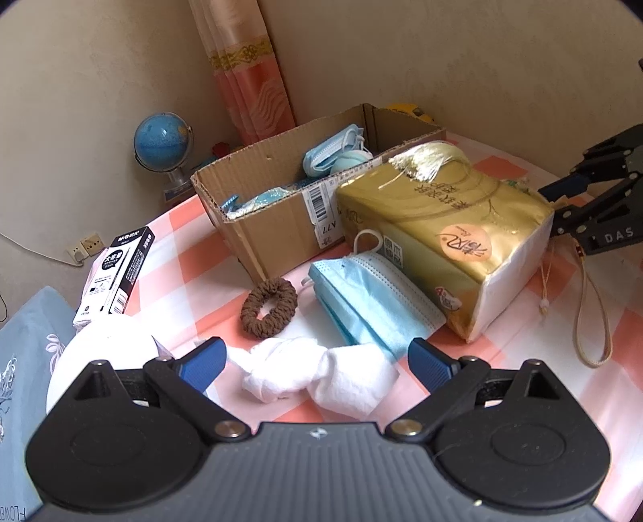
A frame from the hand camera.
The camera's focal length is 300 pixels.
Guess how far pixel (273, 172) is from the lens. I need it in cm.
32.5 cm
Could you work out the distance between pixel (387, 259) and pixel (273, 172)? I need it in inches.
7.5 in
